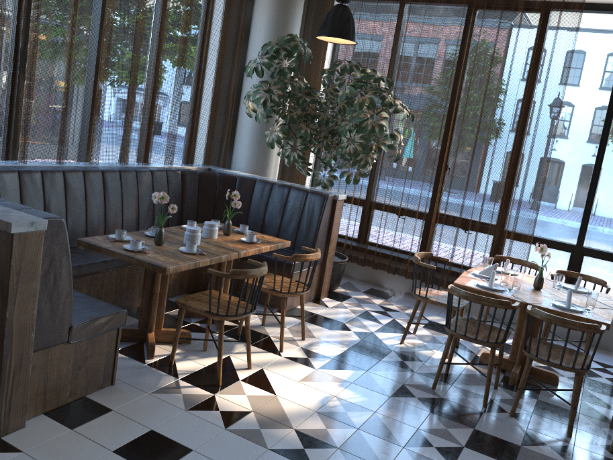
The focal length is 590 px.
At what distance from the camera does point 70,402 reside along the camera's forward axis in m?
3.54

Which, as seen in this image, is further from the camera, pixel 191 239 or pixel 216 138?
pixel 216 138

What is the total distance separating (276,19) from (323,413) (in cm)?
471

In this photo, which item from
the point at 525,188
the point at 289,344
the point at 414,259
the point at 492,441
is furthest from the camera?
the point at 525,188

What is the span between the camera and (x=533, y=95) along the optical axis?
20.7 ft

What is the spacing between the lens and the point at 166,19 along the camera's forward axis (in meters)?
5.86

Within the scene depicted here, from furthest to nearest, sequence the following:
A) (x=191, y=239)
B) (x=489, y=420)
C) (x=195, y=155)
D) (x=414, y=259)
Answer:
(x=195, y=155) → (x=414, y=259) → (x=191, y=239) → (x=489, y=420)

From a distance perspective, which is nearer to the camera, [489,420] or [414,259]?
[489,420]

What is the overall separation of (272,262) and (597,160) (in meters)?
3.62

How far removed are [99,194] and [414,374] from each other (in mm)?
3097

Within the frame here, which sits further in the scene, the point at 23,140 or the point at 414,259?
the point at 414,259

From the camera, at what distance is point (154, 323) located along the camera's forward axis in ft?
14.7

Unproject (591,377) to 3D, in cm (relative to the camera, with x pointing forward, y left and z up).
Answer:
(547, -256, -132)

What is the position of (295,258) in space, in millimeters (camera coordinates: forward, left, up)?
(4689, 85, -221)

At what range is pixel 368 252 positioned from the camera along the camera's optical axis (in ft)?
24.1

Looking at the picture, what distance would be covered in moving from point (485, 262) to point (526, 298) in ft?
2.58

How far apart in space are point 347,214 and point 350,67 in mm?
1905

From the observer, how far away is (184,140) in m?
6.60

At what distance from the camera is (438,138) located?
6.75 m

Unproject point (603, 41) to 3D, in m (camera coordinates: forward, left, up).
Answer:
(6.32, -3.15, 2.00)

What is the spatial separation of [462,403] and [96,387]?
258 centimetres

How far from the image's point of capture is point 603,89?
6.36 meters

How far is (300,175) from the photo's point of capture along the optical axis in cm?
760
